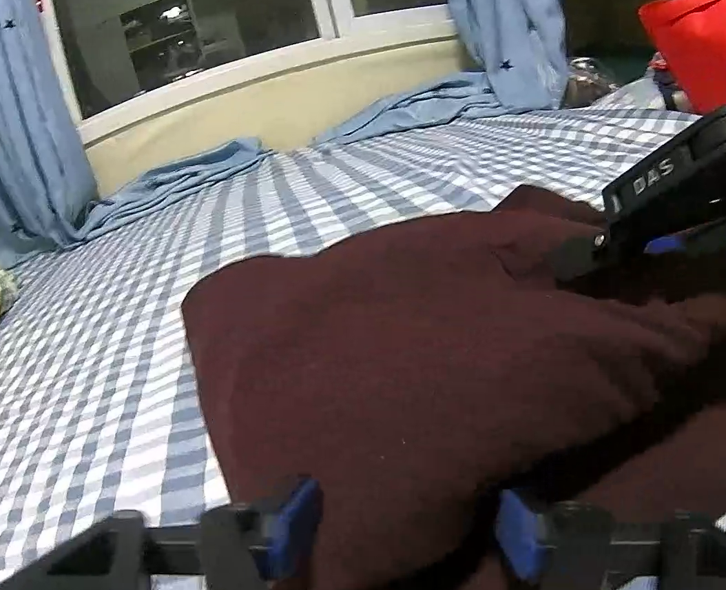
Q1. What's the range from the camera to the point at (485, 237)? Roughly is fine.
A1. Approx. 279mm.

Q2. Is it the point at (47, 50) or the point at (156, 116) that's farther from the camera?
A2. The point at (156, 116).

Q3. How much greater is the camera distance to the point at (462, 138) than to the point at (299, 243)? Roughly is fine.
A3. Approx. 400mm.

